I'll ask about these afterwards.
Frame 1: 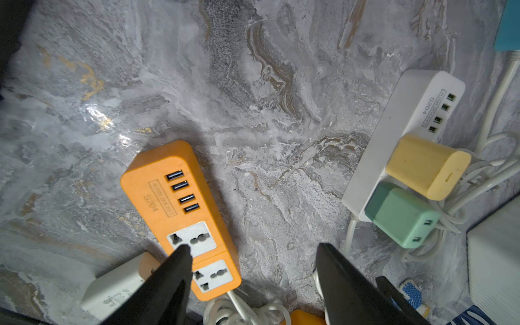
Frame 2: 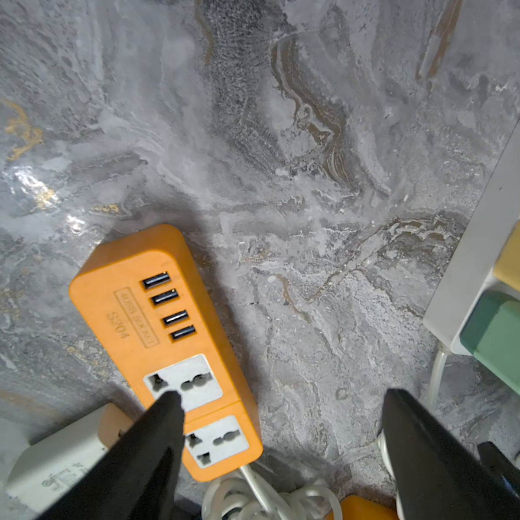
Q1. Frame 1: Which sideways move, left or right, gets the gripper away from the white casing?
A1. right

